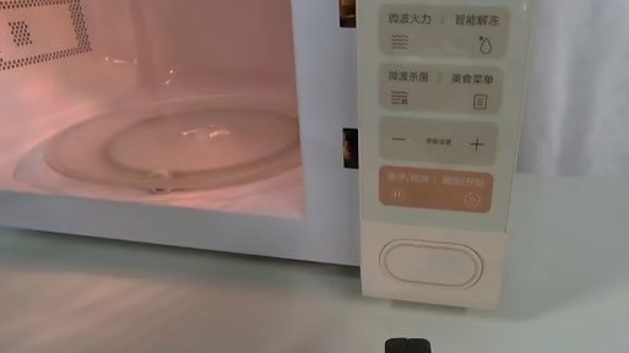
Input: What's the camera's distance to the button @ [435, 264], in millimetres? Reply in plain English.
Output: The depth of the button @ [435, 264] is 269 mm.
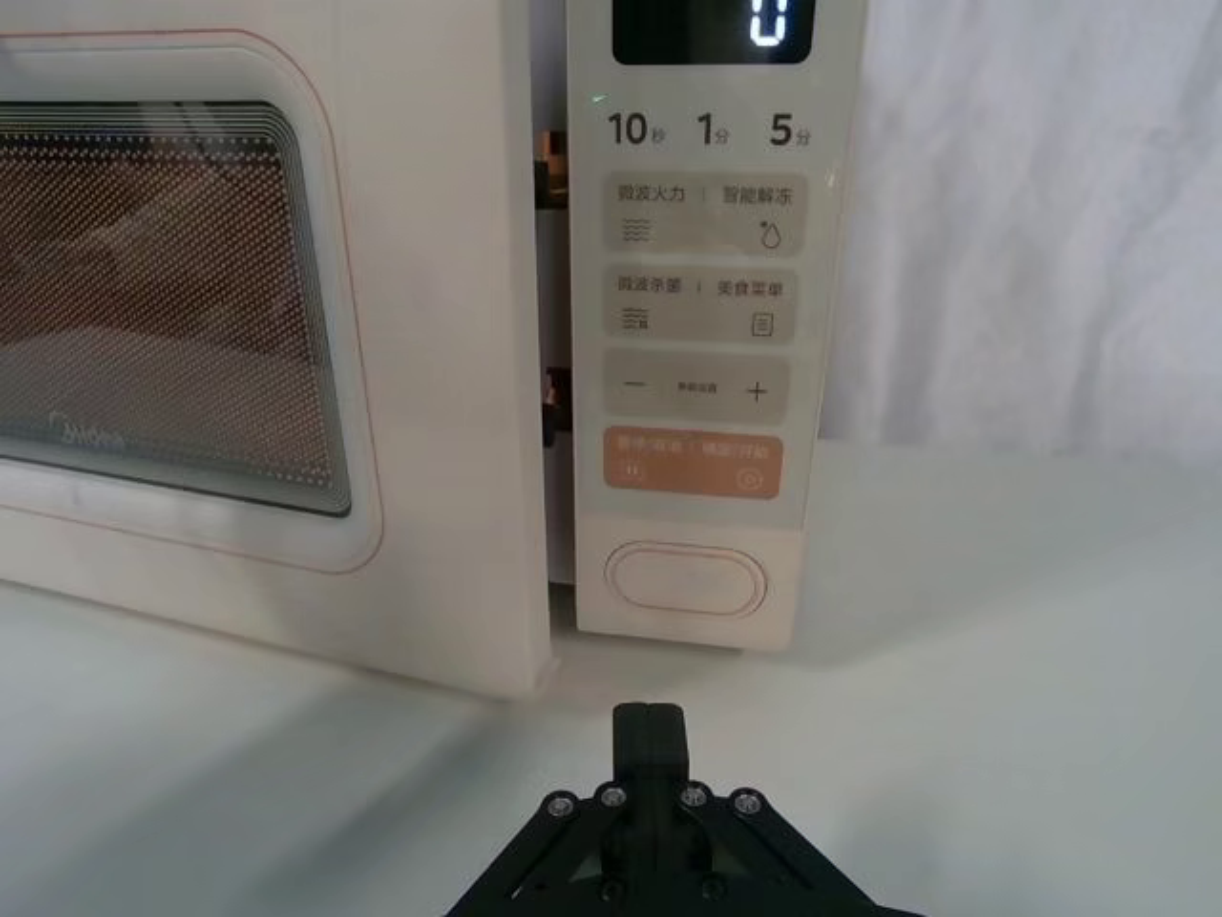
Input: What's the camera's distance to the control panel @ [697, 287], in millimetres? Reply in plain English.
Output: The depth of the control panel @ [697, 287] is 224 mm.
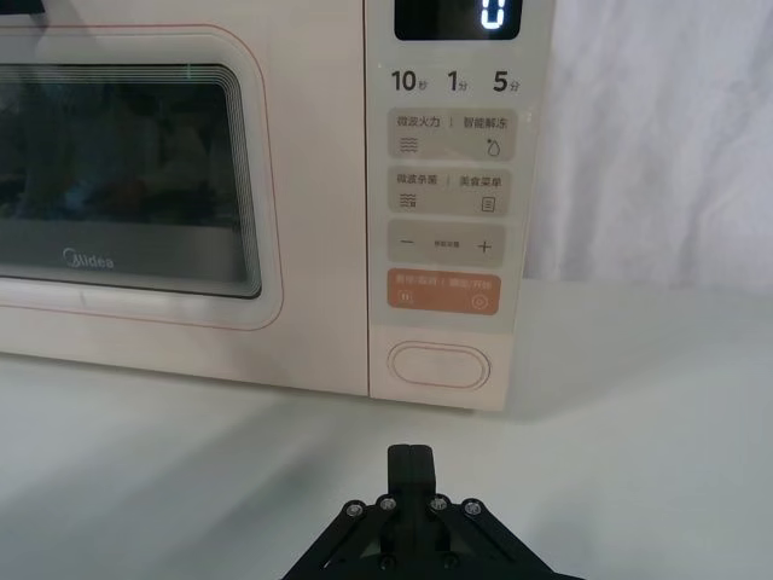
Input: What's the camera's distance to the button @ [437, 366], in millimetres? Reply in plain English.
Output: The depth of the button @ [437, 366] is 269 mm.
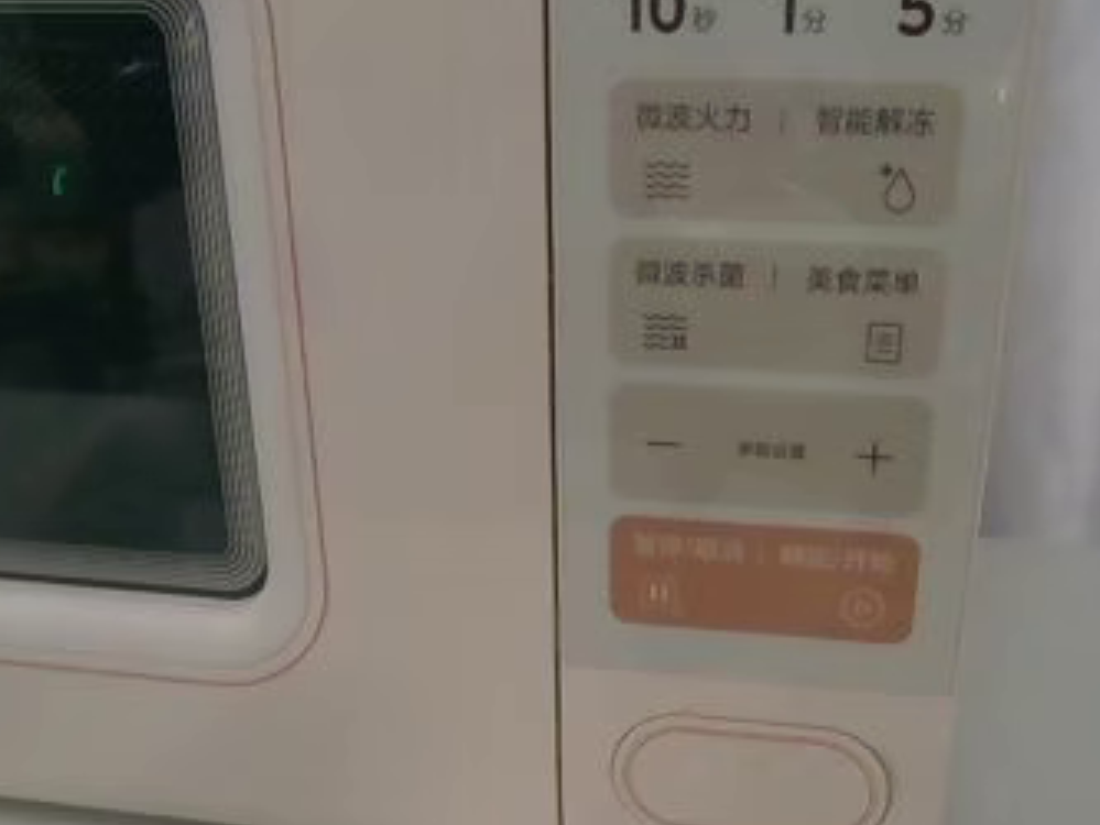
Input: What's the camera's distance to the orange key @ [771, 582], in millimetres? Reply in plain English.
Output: The depth of the orange key @ [771, 582] is 249 mm.
